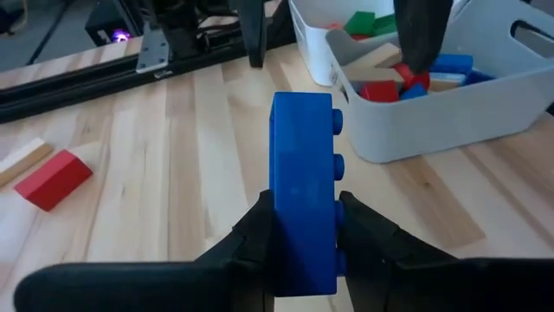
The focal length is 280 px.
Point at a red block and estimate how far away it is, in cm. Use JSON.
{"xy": [50, 183], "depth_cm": 29.3}
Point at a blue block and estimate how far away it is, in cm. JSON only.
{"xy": [306, 168], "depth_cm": 8.9}
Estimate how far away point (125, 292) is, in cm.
3.6
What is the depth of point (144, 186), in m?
0.303
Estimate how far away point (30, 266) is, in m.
0.260
